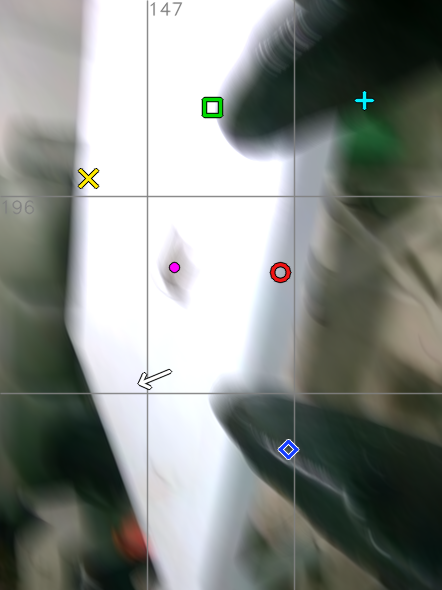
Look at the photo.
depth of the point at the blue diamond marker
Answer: Around 6.6 cm.
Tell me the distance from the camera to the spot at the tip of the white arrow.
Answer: 47.7 cm, roughly.
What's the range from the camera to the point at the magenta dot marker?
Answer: Depth: 37.1 cm.
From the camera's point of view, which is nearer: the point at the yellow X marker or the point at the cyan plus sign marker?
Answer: Closer: the point at the cyan plus sign marker
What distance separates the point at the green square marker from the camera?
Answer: I'd estimate 30.6 cm.
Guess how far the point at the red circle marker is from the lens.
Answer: 24.4 cm or so.
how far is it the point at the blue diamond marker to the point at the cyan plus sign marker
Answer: Somewhere around 7.3 cm.
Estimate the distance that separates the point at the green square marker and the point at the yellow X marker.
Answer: Around 57.6 cm, point to point.
